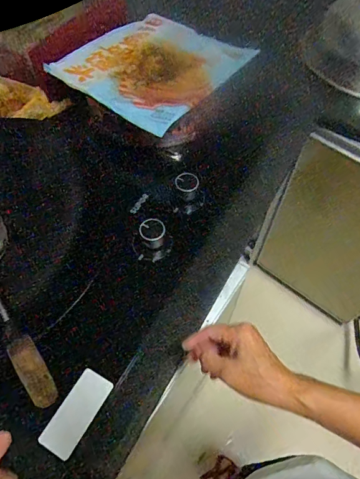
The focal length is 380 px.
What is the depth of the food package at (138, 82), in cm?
70.9
